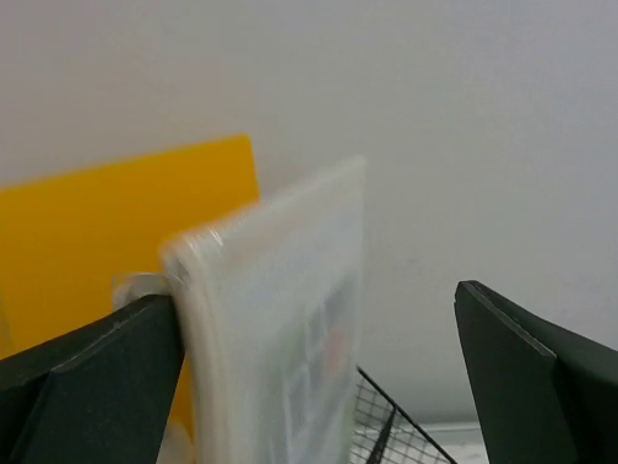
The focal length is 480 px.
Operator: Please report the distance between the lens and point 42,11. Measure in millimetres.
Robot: It's about 397 millimetres away.
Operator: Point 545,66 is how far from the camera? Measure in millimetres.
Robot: Depth: 470 millimetres.
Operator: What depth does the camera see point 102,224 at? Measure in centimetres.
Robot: It's 26.7 centimetres away.
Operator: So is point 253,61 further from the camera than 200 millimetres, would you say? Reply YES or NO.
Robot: YES.
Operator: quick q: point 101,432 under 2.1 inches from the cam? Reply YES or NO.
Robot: NO.
